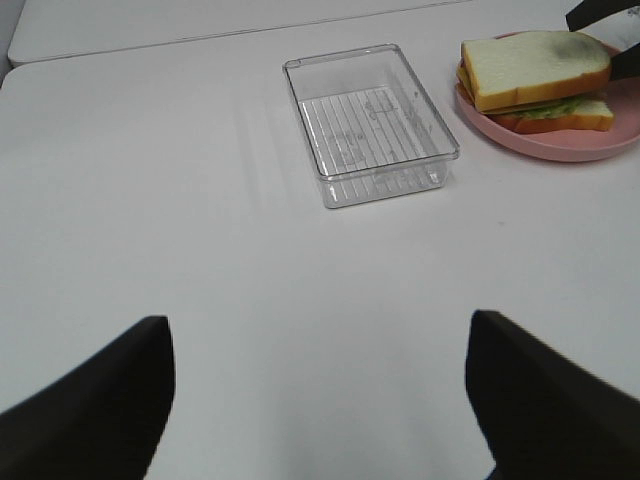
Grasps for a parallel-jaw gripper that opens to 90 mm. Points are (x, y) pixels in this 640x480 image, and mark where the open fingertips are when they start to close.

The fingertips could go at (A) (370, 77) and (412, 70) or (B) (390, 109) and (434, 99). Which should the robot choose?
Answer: B

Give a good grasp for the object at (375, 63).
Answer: [[391, 114], [438, 102]]

